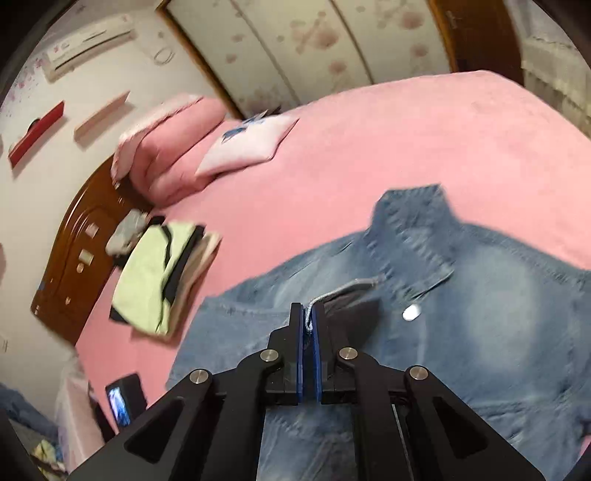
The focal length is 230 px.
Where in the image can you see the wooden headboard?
(74, 266)

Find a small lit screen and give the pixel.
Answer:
[120,402]

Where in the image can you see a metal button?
(411, 313)

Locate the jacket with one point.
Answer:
[480,333]

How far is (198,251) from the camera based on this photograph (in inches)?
23.66
